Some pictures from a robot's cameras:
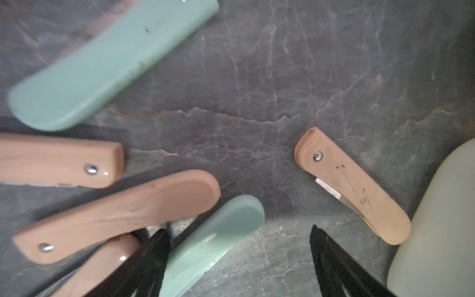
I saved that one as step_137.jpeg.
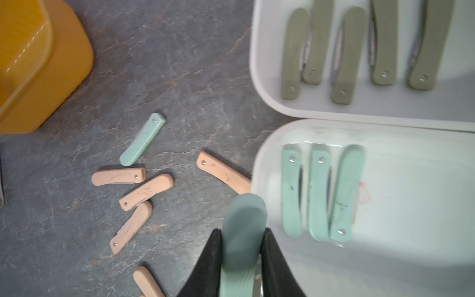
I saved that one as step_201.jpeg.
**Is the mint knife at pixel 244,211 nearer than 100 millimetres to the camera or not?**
Yes

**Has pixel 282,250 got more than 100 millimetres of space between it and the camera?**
Yes

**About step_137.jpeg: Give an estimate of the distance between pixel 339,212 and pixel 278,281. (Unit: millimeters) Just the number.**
61

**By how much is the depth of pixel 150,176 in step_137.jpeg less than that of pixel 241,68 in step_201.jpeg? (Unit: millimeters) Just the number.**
136

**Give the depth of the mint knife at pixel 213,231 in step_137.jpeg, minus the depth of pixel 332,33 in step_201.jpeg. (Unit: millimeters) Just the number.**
-106

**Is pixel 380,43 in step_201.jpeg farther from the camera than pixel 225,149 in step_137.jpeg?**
Yes

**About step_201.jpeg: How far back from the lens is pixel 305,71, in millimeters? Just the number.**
205

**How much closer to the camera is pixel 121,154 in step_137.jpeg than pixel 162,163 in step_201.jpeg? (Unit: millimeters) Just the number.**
171

